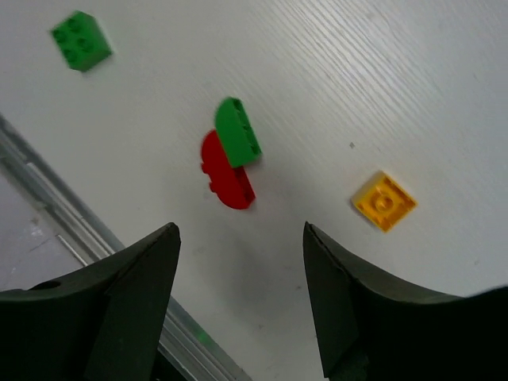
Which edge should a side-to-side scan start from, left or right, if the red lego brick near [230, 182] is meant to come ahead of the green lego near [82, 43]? right
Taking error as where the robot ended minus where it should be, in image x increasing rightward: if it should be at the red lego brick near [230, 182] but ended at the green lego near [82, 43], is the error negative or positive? negative
